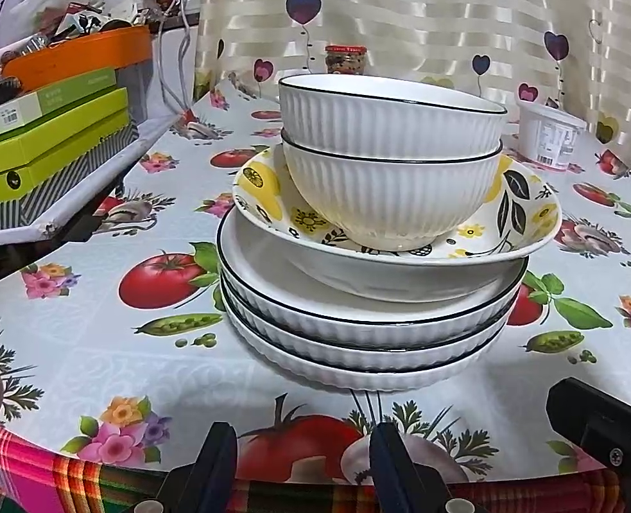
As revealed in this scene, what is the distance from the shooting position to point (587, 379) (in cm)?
19.4

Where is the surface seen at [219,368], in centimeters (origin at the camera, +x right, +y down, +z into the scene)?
(-5.3, 6.1, 20.5)

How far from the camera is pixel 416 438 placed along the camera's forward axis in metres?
0.167

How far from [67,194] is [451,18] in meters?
0.723

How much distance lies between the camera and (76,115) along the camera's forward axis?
0.457 m

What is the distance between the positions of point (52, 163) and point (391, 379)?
0.480m

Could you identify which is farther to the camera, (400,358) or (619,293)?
(619,293)

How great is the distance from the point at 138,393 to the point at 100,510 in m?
0.068

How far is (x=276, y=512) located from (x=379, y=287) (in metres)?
0.106

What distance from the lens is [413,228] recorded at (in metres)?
0.184

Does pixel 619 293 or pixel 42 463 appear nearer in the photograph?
pixel 42 463

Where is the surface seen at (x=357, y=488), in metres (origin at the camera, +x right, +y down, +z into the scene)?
(0.018, 0.093, 0.140)

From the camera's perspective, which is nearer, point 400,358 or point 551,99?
point 400,358

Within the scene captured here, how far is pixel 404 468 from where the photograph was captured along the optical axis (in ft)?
0.273

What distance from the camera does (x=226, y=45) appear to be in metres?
0.703

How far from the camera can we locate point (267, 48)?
70.4cm

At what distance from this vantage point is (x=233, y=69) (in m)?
0.735

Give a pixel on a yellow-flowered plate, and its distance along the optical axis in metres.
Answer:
(527, 224), 0.193 metres
